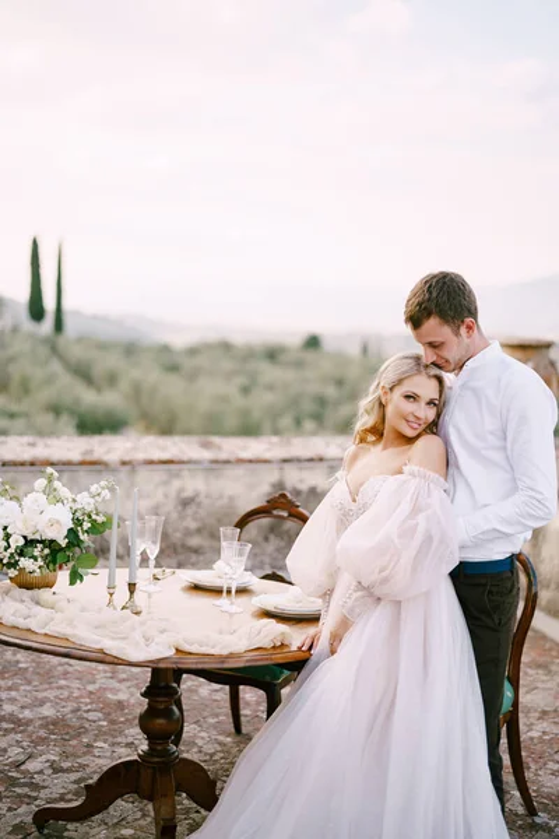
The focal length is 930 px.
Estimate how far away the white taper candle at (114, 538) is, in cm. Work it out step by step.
Edges: (116, 485), (111, 591)
Physical span ~ 30.5 cm
Span in the image = sqrt((116 - 111)**2 + (591 - 485)**2) = 106 px
Distance = focal length * physical span / span in the image = 930 * 30.5 / 106 = 267.6 cm
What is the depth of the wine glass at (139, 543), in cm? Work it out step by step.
Edges: (138, 522), (139, 568)
Physical span ~ 13.0 cm
Span in the image = sqrt((139 - 138)**2 + (568 - 522)**2) = 46 px
Distance = focal length * physical span / span in the image = 930 * 13.0 / 46 = 262.8 cm
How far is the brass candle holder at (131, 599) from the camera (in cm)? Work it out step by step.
Edges: (136, 582), (129, 611)
Physical span ~ 8.5 cm
Span in the image = sqrt((136 - 129)**2 + (611 - 582)**2) = 30 px
Distance = focal length * physical span / span in the image = 930 * 8.5 / 30 = 263.5 cm
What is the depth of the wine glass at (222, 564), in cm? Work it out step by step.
Edges: (230, 526), (219, 607)
Physical span ~ 23.5 cm
Span in the image = sqrt((230 - 219)**2 + (607 - 526)**2) = 82 px
Distance = focal length * physical span / span in the image = 930 * 23.5 / 82 = 266.5 cm
